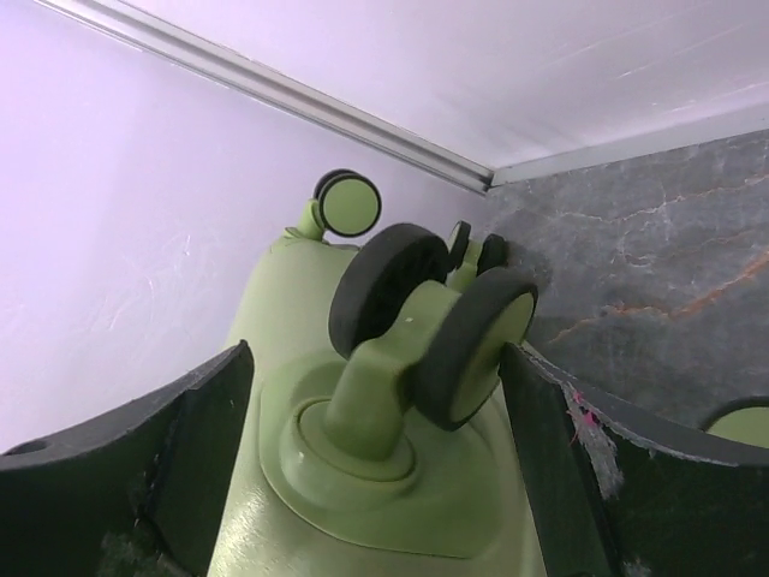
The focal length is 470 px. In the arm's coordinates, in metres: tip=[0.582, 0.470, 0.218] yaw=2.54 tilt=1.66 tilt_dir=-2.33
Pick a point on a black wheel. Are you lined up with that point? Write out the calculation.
Black wheel: at (454, 375)
Spot straight below the gripper: (764, 493)
Gap right in the picture ~ 0.019 m (measured in the arm's xy plane; from this camera angle, the point appears left of the landing spot)
Gap up in the picture ~ -0.016 m (measured in the arm's xy plane; from this camera angle, the point appears above the landing spot)
Picture right, in the arm's axes = (cos(yaw), sin(yaw)) = (cos(2.54), sin(2.54)) = (-0.824, 0.566)
Picture up, in the arm's axes = (-sin(yaw), cos(yaw)) = (-0.566, -0.824)
Move = gap right * picture right + gap up * picture up = 0.019 * (-0.824, 0.566) + (-0.016) * (-0.566, -0.824) = (-0.007, 0.024) m
Goal = tip + move = (0.582, 0.470) + (-0.007, 0.024) = (0.575, 0.494) m
Distance to move = sqrt((-0.007)**2 + 0.024**2) = 0.025 m
Lined up (within 0.02 m)? 0.025 >= 0.02, so no
